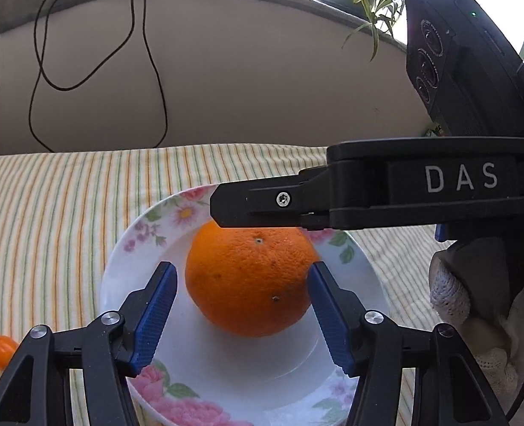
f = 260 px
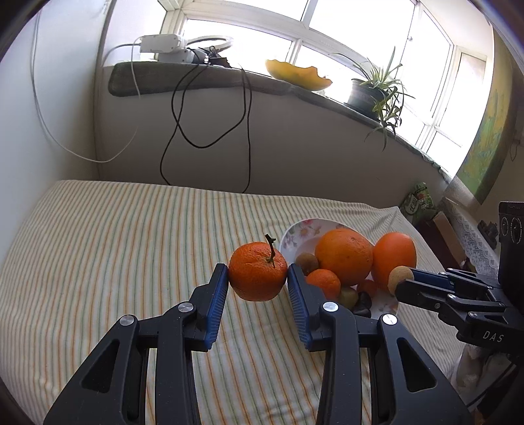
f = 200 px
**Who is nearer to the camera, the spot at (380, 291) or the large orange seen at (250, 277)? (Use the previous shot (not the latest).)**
The large orange seen at (250, 277).

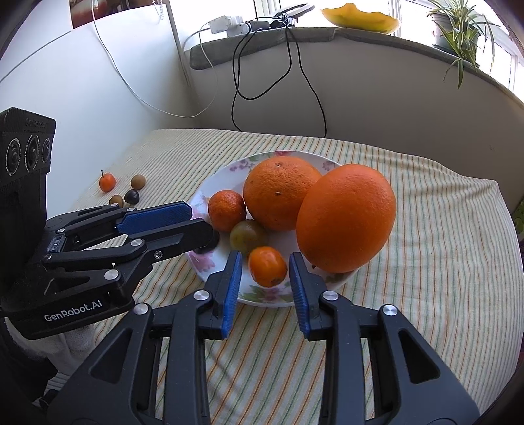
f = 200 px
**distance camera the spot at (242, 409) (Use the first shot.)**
0.107 m.

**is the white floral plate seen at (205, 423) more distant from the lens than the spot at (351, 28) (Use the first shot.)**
No.

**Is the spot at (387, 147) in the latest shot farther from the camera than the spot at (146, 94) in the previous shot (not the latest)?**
Yes.

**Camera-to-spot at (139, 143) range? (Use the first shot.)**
0.426 m.

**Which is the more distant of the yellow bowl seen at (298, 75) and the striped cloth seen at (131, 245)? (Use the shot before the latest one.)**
The yellow bowl.

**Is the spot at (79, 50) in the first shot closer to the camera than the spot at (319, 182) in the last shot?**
No.

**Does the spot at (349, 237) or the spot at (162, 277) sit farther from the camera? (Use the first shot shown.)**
The spot at (349, 237).

